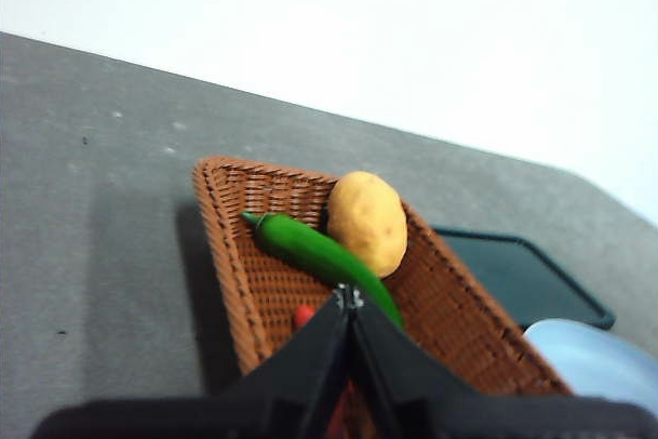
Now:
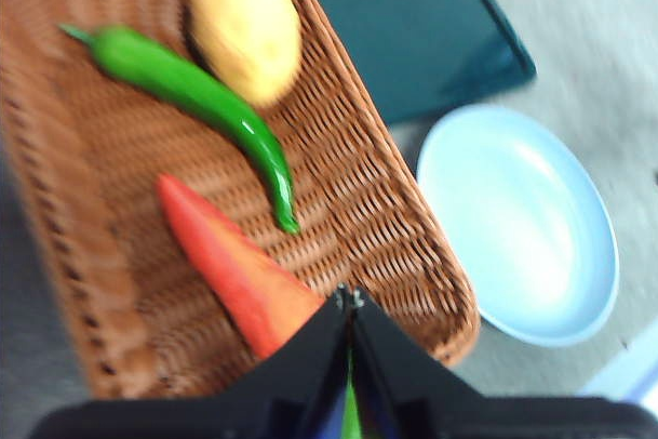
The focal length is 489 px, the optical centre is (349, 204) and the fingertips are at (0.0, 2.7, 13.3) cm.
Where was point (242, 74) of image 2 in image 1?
[366, 244]
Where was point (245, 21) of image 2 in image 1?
[370, 207]
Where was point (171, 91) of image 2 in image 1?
[312, 253]
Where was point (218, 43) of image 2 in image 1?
[350, 223]
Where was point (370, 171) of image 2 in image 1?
[474, 324]
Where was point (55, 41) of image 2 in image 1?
[234, 220]
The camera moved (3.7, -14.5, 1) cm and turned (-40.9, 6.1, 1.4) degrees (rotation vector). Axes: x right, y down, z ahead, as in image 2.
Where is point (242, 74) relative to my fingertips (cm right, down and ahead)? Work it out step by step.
Same point in image 1: (366, 244)
Lens distortion: small
Without the rotation = (366, 244) rotated by (40.9, -6.1, -1.4) degrees = (305, -155)
Parallax in y = -155 - 74 = -229 px
Pixels from centre = -155 - 204 = -359 px
Depth = (focal length × move down - pixels from centre × move ahead) / parallax = (489 × (-14.5) - (-359) × 1) / (-229) = (-7090.5 - (-359)) / (-229) = -6731.5 / (-229) = 29.4 cm
Right of the camera = (x - centre x) × depth / focal length = (242 - 349) × 29.4 / 489 = -6.4 cm
Down from the camera = (y - centre y) × depth / focal length = (74 - 204) × 29.4 / 489 = -7.8 cm
Offset = (right, down, depth) - fingertips = (-6.4, -7.8, 29.4) - (0.0, 2.7, 13.3) = (-6.4, -10.5, 16.1) cm
If I closed now, would that point be between the fingertips? no
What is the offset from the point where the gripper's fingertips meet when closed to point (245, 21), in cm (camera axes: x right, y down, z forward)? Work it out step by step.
Same point in image 1: (370, 207)
Lens distortion: small
Without the rotation = (370, 207) rotated by (40.9, -6.1, -1.4) degrees = (308, -215)
Parallax in y = -215 - 21 = -236 px
Pixels from centre = -215 - 204 = -419 px
Depth = (focal length × move down - pixels from centre × move ahead) / parallax = (489 × (-14.5) - (-419) × 1) / (-236) = (-7090.5 - (-419)) / (-236) = -6671.5 / (-236) = 28.3 cm
Right of the camera = (x - centre x) × depth / focal length = (245 - 349) × 28.3 / 489 = -6.0 cm
Down from the camera = (y - centre y) × depth / focal length = (21 - 204) × 28.3 / 489 = -10.6 cm
Offset = (right, down, depth) - fingertips = (-6.0, -10.6, 28.3) - (0.0, 2.7, 13.3) = (-6.0, -13.3, 15.0) cm
If I closed now, would that point be between the fingertips? no
